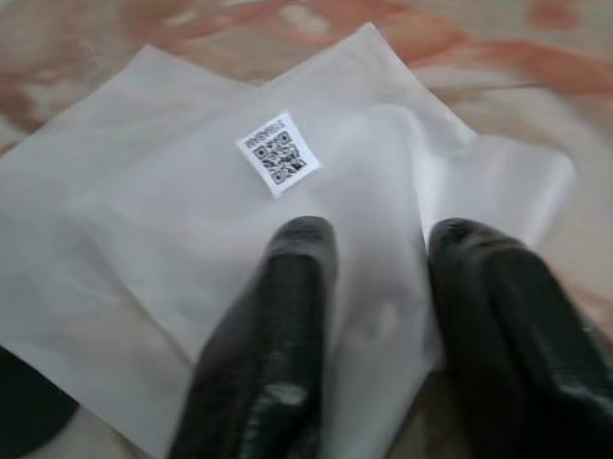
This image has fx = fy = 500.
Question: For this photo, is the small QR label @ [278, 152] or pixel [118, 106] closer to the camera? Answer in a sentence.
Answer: Weighing the small QR label @ [278, 152] against pixel [118, 106] for camera distance, the nearer is the small QR label @ [278, 152].

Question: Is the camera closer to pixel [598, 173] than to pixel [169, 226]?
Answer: no

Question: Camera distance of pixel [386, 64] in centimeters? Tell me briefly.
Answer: Pixel [386, 64] appears at a camera distance of 17.2 centimetres.

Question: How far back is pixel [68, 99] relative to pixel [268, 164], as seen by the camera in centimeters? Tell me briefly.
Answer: Relative to pixel [268, 164], pixel [68, 99] is further back by 6.5 centimetres.

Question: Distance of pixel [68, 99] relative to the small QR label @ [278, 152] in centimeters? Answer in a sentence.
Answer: The direct distance between the small QR label @ [278, 152] and pixel [68, 99] works out to 11.0 centimetres.

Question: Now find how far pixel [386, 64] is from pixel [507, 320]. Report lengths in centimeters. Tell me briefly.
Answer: Straight-line distance, pixel [507, 320] to pixel [386, 64]: 12.9 centimetres.

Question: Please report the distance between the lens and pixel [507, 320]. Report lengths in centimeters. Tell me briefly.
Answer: Looking through the camera, pixel [507, 320] is about 6.2 centimetres away.

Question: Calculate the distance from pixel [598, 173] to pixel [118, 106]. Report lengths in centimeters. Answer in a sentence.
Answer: A straight line from pixel [598, 173] to pixel [118, 106] would be 16.1 centimetres long.

